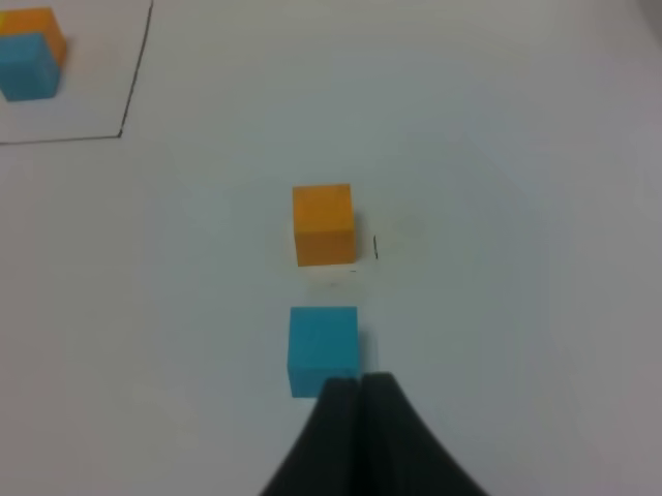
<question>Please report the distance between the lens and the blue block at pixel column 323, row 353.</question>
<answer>Approximately 14in.</answer>
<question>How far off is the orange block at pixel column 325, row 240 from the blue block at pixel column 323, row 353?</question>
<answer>Straight line: 3in.</answer>
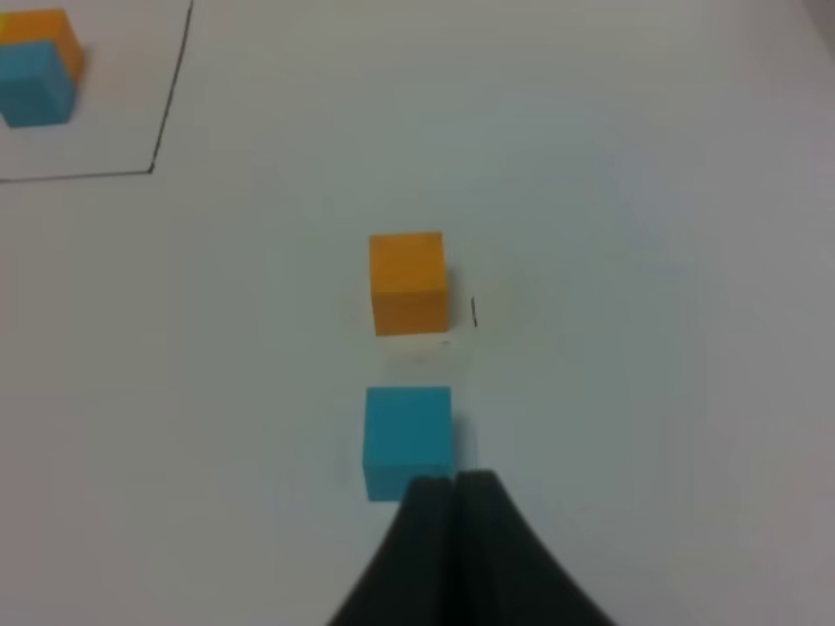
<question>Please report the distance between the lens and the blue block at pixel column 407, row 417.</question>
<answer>Approximately 14in.</answer>
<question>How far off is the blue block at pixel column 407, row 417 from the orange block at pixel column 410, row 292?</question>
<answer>Straight line: 3in.</answer>
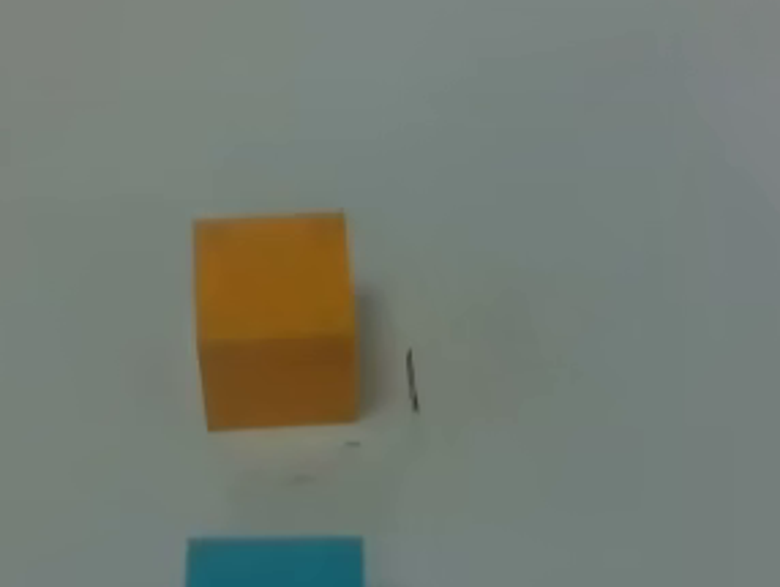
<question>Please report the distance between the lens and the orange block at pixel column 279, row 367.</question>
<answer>Approximately 16in.</answer>
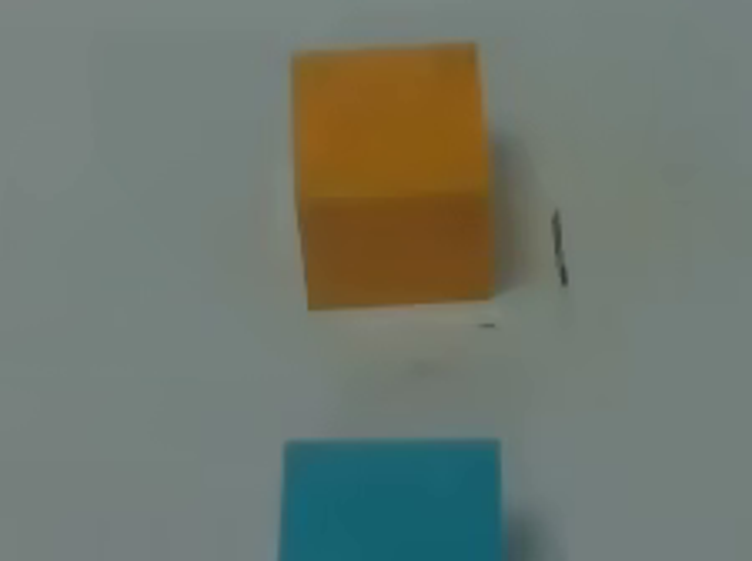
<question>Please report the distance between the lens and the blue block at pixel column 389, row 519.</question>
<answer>Approximately 14in.</answer>
